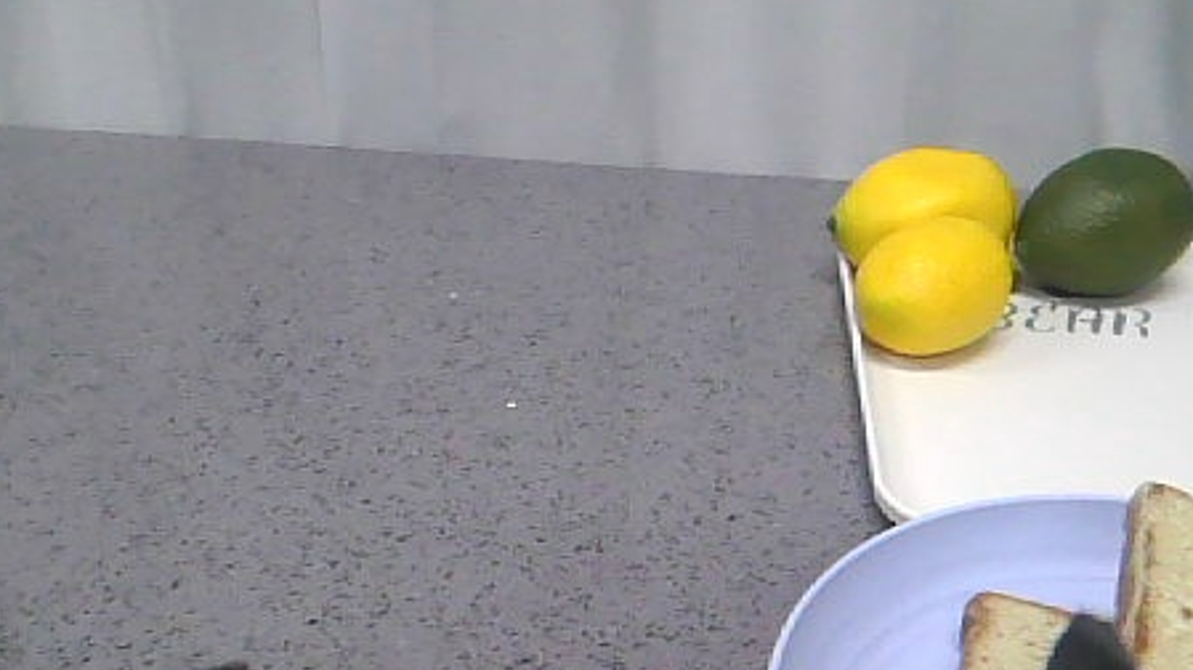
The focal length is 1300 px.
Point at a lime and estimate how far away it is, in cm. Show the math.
Pixel: (1103, 224)
Endpoints: (1107, 150), (1107, 299)
Apparent span = 299 - 150 = 149 px
Physical span ≈ 6.7 cm
Distance = focal length × physical span / apparent span = 1300 × 6.7 / 149 = 58.5 cm
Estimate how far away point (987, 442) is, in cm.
50.7
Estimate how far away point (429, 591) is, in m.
0.417
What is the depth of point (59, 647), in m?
0.387
